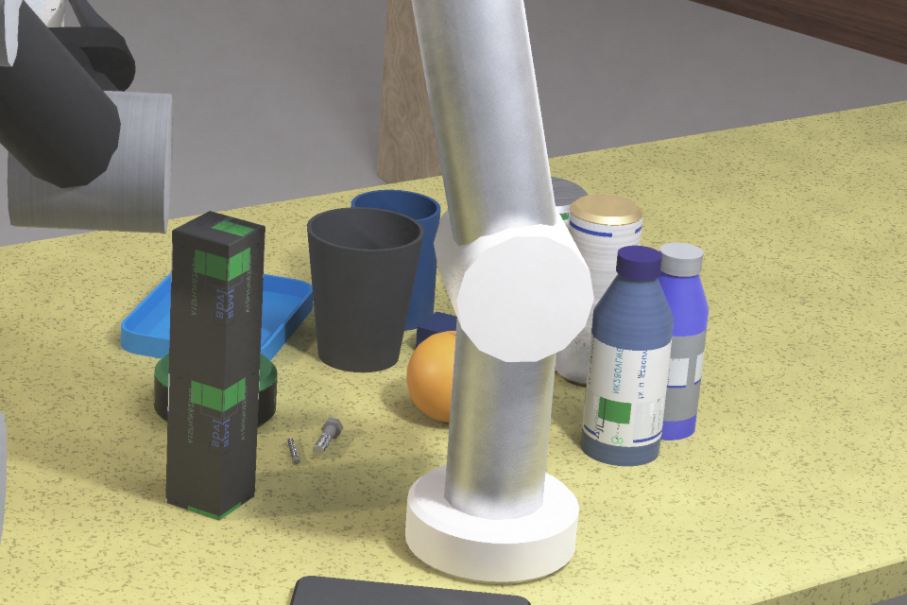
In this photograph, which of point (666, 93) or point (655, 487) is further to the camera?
point (666, 93)

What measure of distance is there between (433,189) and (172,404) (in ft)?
2.076

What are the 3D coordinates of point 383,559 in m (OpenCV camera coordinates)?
(-0.044, 0.161, 1.608)

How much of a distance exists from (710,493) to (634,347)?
4.38 inches

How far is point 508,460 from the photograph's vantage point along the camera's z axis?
1577mm

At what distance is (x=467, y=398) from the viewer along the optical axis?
5.149 ft

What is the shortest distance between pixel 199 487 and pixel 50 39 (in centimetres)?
34.4

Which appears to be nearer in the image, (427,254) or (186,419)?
(186,419)

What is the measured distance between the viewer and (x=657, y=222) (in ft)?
7.151

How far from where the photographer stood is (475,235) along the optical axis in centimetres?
152.1

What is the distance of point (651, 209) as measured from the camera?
2208mm

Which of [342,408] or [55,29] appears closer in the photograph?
[55,29]

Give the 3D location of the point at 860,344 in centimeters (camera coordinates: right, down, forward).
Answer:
(31.3, 3.2, 196.9)

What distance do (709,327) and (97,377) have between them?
1.571 feet

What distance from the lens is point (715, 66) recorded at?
4.797 meters

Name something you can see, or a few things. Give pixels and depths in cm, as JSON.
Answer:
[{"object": "bottle", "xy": [628, 364], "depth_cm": 172.0}, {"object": "bolt", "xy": [328, 435], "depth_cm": 174.2}]

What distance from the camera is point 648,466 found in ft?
5.749

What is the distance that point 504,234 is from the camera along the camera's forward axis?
150.9 cm
